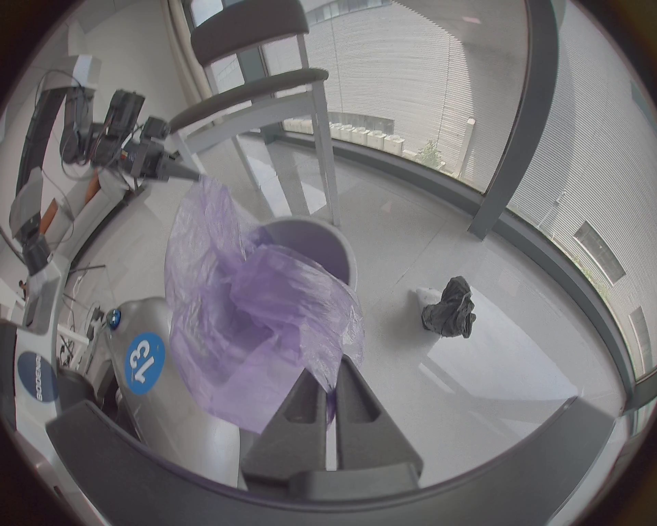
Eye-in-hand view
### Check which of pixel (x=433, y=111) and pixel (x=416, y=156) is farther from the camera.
pixel (x=416, y=156)

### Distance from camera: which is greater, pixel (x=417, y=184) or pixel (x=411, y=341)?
pixel (x=417, y=184)

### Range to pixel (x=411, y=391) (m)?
0.301 m

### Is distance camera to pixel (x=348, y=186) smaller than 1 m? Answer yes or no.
yes

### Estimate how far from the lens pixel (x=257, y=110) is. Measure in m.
0.278 m

